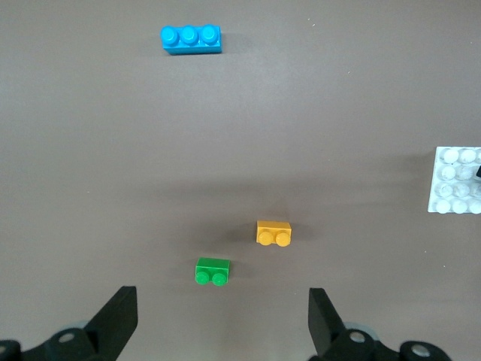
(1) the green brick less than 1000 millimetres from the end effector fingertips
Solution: Yes.
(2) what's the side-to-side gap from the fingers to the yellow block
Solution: Right: 62 millimetres.
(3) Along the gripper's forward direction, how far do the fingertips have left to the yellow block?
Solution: 363 millimetres.
